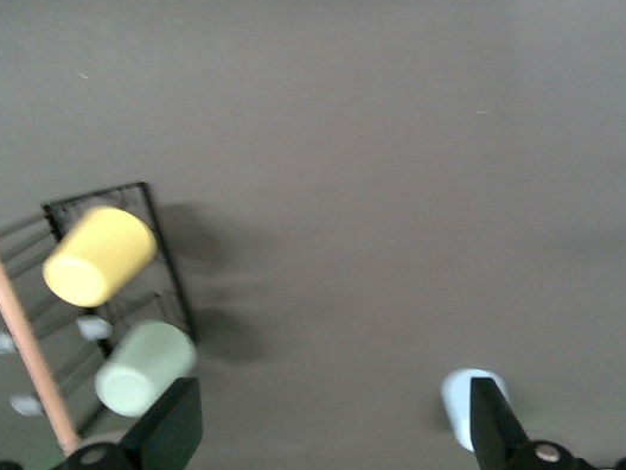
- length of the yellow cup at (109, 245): 9.6 centimeters
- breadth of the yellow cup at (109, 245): 6.6 centimeters
